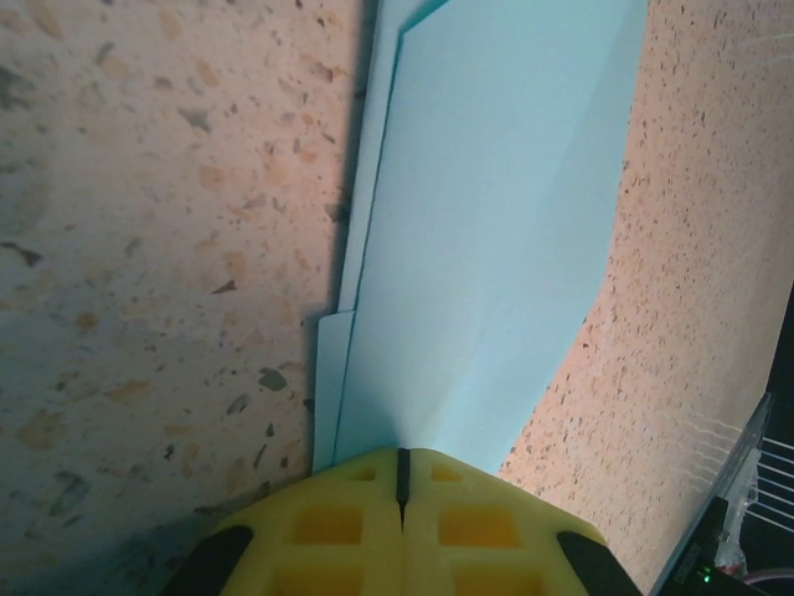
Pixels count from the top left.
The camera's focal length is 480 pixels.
Operator: how far to strafe and how far to raise or lower to aim at the thin pale cyan-blue paper sheet at x=500, y=98
Robot: Right 0.018 metres, up 0.065 metres
Operator: Along the gripper's forward direction, how far do the fingertips have left to the thin pale cyan-blue paper sheet at x=500, y=98?
Robot: 0.033 metres
